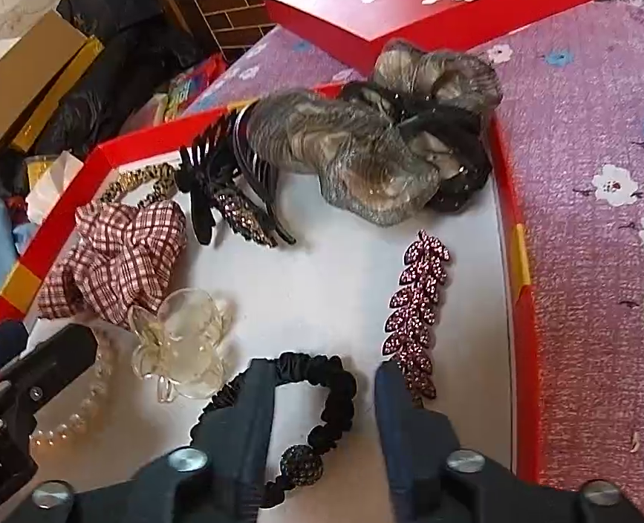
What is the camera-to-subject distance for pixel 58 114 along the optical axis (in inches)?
32.50

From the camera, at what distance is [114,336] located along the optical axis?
201 millimetres

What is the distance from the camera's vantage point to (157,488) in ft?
0.220

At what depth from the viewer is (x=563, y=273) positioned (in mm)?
158

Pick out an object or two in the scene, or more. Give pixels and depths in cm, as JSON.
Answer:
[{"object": "beaded ball", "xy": [302, 466], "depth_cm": 13.2}, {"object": "leaf barrette", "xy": [419, 307], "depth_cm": 15.5}, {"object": "grey scrunchie", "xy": [374, 151], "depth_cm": 16.1}]

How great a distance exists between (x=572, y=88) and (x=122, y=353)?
28.1 centimetres

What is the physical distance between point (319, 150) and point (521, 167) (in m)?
0.103

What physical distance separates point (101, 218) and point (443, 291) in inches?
6.70

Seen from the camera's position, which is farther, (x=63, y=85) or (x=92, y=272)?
(x=63, y=85)

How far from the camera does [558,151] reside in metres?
0.198

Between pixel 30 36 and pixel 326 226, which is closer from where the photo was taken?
pixel 326 226

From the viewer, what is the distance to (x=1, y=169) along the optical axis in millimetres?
841

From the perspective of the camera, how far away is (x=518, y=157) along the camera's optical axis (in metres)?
0.205

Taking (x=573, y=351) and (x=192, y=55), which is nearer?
(x=573, y=351)

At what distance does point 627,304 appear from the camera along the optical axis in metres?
0.140

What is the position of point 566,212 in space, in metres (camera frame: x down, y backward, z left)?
(-0.021, -0.175, -0.105)

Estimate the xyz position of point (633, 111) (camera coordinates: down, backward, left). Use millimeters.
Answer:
(-81, -197, -170)

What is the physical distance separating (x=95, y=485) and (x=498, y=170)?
21.5 centimetres
